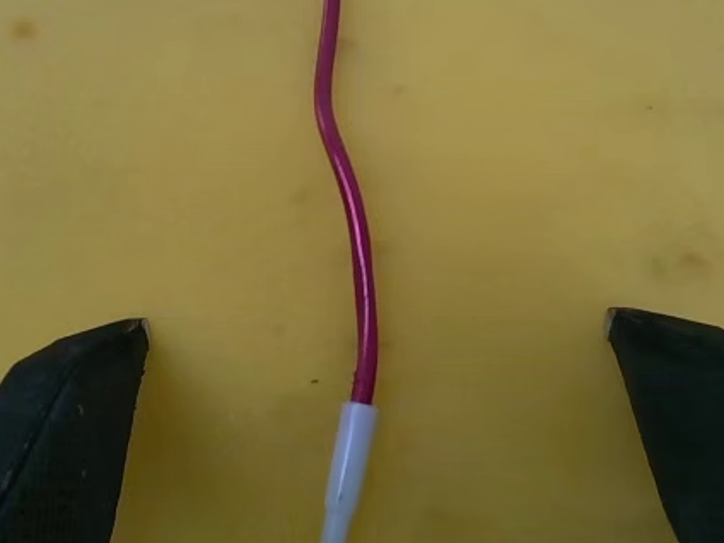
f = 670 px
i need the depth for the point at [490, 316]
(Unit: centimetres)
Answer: 10.7
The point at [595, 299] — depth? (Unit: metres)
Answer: 0.110
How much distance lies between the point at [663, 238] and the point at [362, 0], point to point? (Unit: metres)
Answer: 0.073
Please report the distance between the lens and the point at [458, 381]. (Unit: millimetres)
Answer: 102
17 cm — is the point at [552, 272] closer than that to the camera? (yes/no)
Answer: Yes.
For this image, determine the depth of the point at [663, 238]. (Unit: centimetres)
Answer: 11.5
